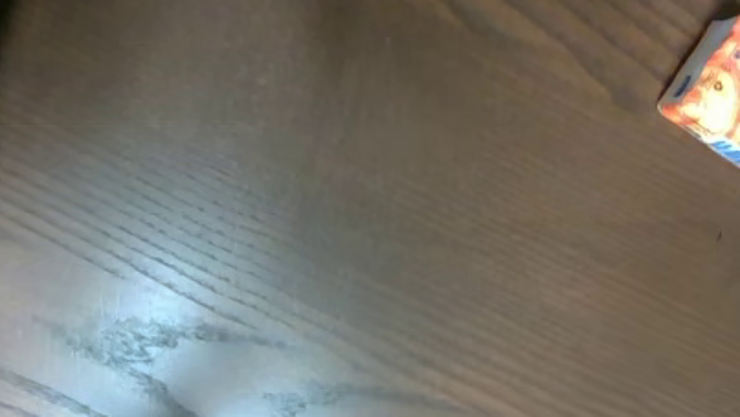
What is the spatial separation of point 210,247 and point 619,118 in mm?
221

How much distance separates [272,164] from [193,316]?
0.089m

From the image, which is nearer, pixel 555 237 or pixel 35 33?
pixel 35 33

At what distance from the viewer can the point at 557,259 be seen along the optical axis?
32.3 cm

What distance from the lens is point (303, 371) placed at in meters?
0.316

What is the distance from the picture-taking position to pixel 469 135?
1.008ft

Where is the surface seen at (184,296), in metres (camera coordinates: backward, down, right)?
(-0.303, 0.046, -0.096)

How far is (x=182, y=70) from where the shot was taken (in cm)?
28.7

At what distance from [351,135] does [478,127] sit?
0.065m

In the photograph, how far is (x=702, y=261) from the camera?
33.3cm

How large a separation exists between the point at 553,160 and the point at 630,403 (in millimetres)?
151

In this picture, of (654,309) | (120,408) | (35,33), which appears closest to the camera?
(35,33)

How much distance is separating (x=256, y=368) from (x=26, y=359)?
0.118 meters

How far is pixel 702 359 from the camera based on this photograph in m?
0.343

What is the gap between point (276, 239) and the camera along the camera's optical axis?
0.304 meters

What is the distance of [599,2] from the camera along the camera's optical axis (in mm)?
305

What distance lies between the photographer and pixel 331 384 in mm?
319

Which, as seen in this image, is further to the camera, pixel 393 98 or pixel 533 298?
pixel 533 298

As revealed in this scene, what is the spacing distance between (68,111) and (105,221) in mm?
55

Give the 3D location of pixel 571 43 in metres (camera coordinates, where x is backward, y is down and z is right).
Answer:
(-0.306, -0.082, 0.101)

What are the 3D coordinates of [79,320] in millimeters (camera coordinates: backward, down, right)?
(-298, 57, -149)

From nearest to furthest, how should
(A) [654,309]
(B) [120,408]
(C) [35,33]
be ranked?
(C) [35,33] → (B) [120,408] → (A) [654,309]
